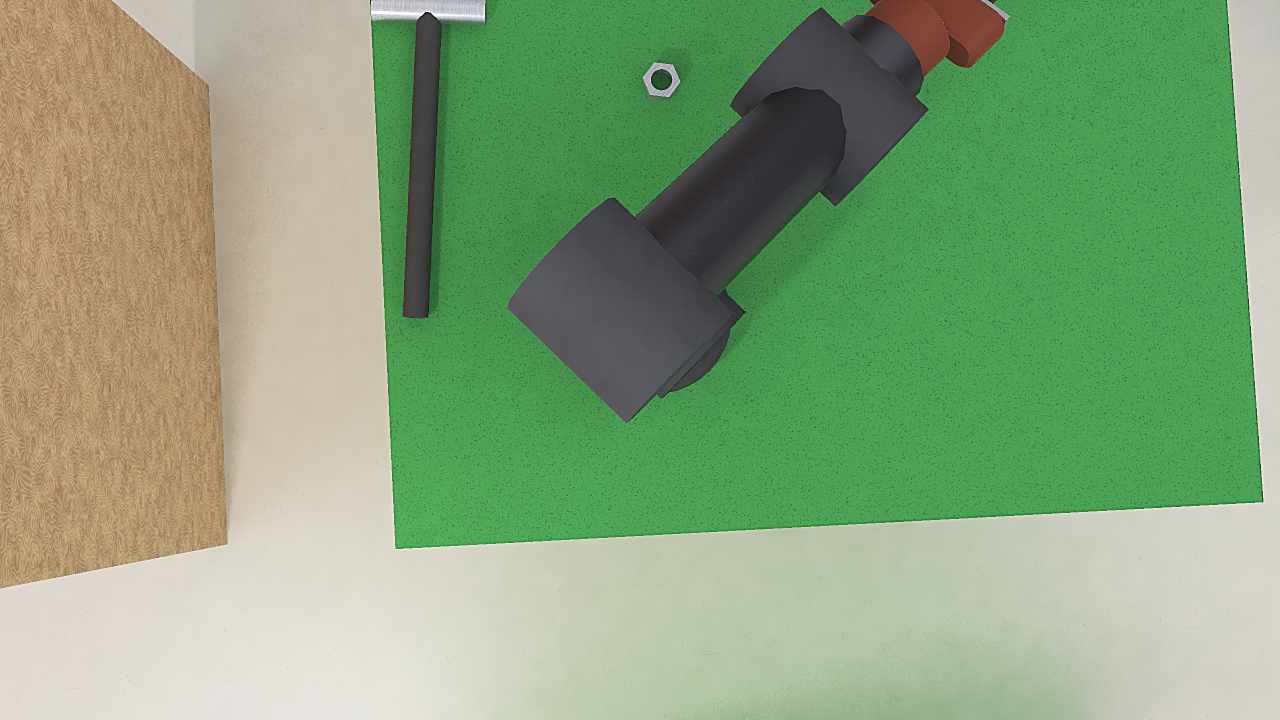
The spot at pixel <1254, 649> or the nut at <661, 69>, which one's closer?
The nut at <661, 69> and the spot at pixel <1254, 649> differ in depth, and the closer of them is the nut at <661, 69>.
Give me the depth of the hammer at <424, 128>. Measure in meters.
The hammer at <424, 128> has a depth from the camera of 1.77 m.
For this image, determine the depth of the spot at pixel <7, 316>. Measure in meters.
The camera sees the spot at pixel <7, 316> at a depth of 1.68 m.
